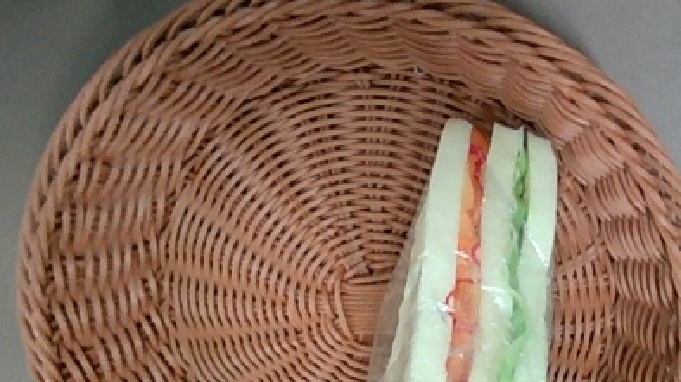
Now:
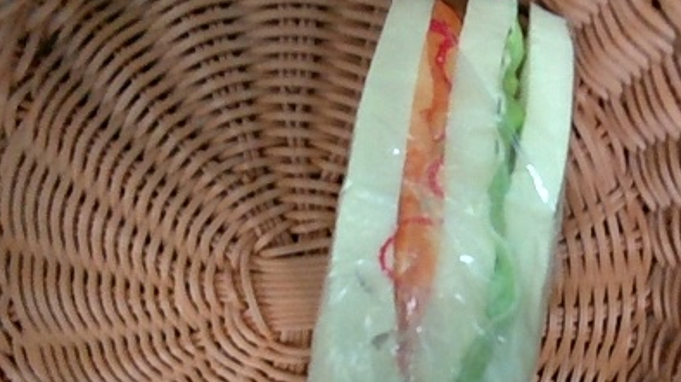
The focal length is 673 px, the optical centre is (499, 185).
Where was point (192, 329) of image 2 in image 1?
[297, 330]
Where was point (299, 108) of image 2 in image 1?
[379, 186]
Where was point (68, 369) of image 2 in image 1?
[208, 355]
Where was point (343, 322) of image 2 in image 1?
[420, 336]
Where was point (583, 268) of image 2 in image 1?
[568, 298]
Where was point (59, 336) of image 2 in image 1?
[203, 332]
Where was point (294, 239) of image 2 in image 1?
[371, 272]
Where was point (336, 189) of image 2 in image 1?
[401, 240]
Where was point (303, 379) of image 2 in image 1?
[372, 367]
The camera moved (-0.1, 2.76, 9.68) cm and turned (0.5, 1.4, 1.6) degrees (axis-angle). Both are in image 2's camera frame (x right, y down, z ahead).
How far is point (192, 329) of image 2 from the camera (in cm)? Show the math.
In image 1: (297, 330)
Lens distortion: small
Without the rotation = (297, 330) rotated by (-0.5, -1.4, -1.6) degrees = (283, 343)
Disparity in x = 283 - 192 = 91 px
Pixels from centre = 283 - 499 = -216 px
Depth = (focal length × move right - pixels from centre × move ahead) / disparity = (673 × (-0.1) - (-216) × 9.68) / 91 = (-67.3 - (-2090.88)) / 91 = 2023.58 / 91 = 22.2 cm
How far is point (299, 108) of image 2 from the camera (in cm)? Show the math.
In image 1: (379, 186)
Lens distortion: small
Without the rotation = (379, 186) rotated by (-0.5, -1.4, -1.6) degrees = (362, 195)
Disparity in y = 195 - 108 = 87 px
Pixels from centre = 195 - 185 = 10 px
Depth = (focal length × move down - pixels from centre × move ahead) / disparity = (673 × 2.76 - 10 × 9.68) / 87 = (1857.48 - 96.8) / 87 = 1760.68 / 87 = 20.2 cm
